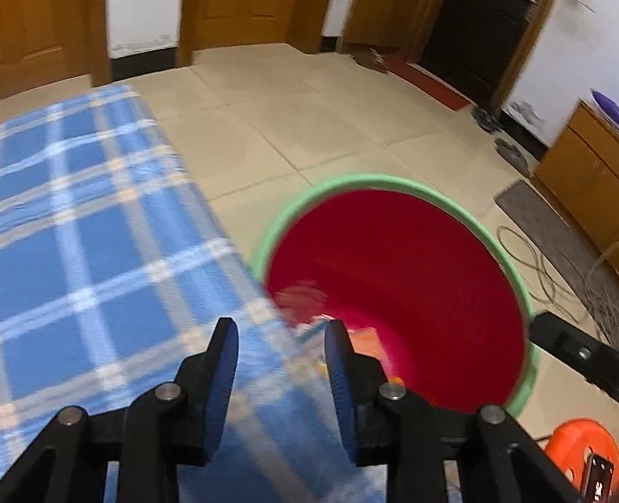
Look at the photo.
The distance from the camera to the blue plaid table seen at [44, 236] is 16.5 cm.
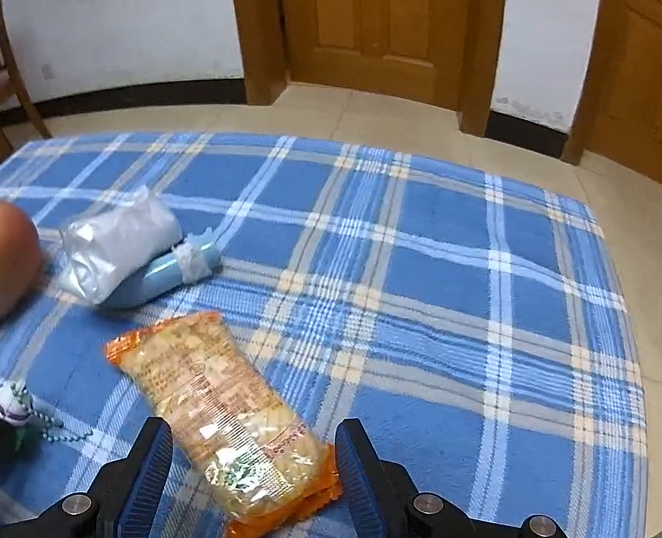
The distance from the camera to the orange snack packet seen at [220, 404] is 12.4 cm.
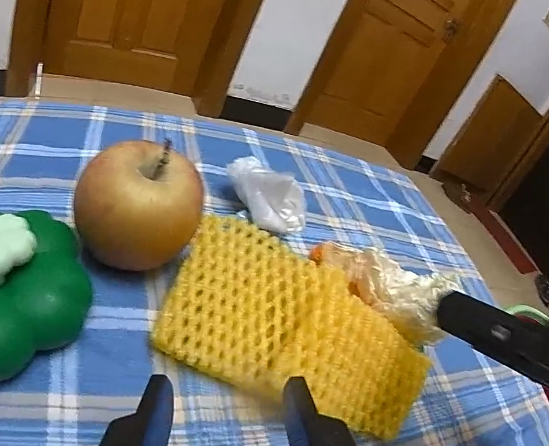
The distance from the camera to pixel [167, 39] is 161.9 cm.
